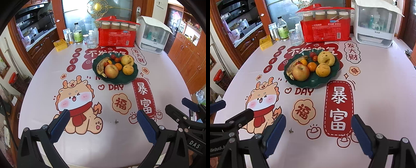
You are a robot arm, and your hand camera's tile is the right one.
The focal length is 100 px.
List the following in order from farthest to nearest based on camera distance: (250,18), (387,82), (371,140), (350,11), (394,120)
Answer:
(250,18) → (350,11) → (387,82) → (394,120) → (371,140)

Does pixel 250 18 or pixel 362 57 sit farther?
pixel 250 18

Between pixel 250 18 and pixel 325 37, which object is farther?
pixel 250 18

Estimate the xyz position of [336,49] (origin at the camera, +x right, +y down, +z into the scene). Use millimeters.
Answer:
(128, -190, 515)

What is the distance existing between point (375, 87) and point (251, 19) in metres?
2.412

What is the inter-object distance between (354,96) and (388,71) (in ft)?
0.789

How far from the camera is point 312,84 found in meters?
0.367

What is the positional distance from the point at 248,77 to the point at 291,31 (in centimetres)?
43.5

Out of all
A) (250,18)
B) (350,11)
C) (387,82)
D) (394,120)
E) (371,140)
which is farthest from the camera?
(250,18)

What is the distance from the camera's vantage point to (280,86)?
40.3cm

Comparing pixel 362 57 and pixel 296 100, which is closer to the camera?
pixel 296 100

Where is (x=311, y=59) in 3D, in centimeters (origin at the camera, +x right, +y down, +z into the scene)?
(-0.7, -11.9, 47.0)

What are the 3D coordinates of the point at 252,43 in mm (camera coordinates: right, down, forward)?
(-1052, -711, 1393)

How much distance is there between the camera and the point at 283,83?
0.414 meters

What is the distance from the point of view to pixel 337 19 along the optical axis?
45.5 cm

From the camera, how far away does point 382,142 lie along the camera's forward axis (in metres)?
0.062

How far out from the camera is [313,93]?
0.359 meters

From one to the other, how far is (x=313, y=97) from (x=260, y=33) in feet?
6.117

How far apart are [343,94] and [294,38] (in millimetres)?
455

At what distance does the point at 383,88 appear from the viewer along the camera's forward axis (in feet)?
1.046

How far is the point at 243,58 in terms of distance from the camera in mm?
1245

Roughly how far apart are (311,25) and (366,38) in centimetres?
32.8

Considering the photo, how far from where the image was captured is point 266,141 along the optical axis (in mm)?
70
